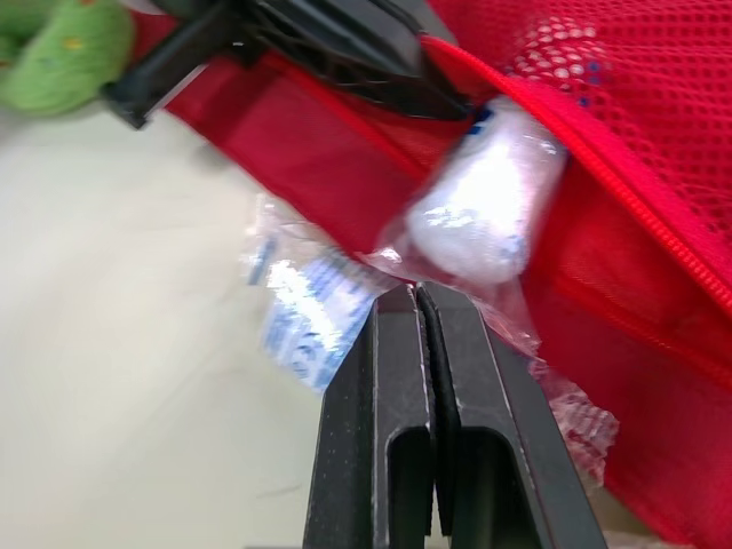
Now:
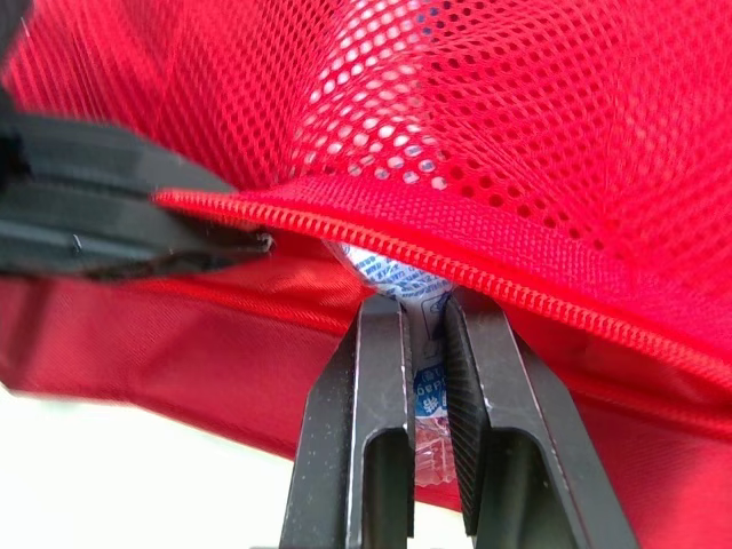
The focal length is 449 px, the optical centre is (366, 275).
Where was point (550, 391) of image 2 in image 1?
on the gripper
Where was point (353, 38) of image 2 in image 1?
out of view
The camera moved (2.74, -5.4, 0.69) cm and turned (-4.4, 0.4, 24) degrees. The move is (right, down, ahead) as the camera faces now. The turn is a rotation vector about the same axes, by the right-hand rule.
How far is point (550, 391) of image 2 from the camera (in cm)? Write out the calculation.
Same point in image 1: it moves with the camera, so can't triangulate
Depth by eye ≈ 6.5 cm
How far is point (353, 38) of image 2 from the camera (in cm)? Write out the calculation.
Same point in image 1: out of view, so can't triangulate
Depth by eye ≈ 11.5 cm
